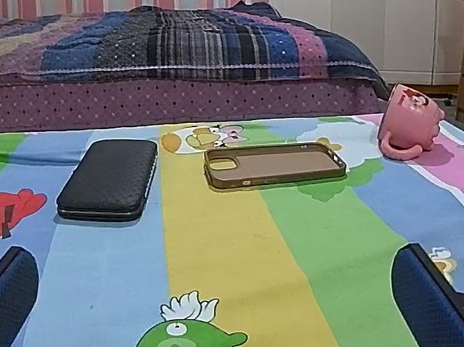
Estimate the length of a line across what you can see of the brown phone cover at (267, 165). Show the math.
True size ≈ 15.8 cm
Edge pixels: (204, 170), (342, 160)
Size in the image = sqrt((342 - 204)^2 + (170 - 160)^2) = 138 px
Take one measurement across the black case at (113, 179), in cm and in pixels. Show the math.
True size ≈ 8.4 cm
Edge pixels: (69, 178), (151, 181)
Size in the image = sqrt((151 - 69)^2 + (181 - 178)^2) = 82 px
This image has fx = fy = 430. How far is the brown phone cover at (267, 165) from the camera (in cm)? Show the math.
Depth = focal length * true size / size in the image = 430 * 15.8 / 138 = 49.2 cm
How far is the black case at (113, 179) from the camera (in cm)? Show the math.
Depth = focal length * true size / size in the image = 430 * 8.4 / 82 = 44.0 cm
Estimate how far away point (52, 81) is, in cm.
119.3
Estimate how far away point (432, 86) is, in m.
2.789
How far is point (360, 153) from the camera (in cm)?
51.1
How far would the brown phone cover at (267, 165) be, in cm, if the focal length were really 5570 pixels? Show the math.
Depth = focal length * true size / size in the image = 5570 * 15.8 / 138 = 637.7 cm
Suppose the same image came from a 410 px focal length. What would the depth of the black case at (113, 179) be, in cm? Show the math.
Depth = focal length * true size / size in the image = 410 * 8.4 / 82 = 42.0 cm
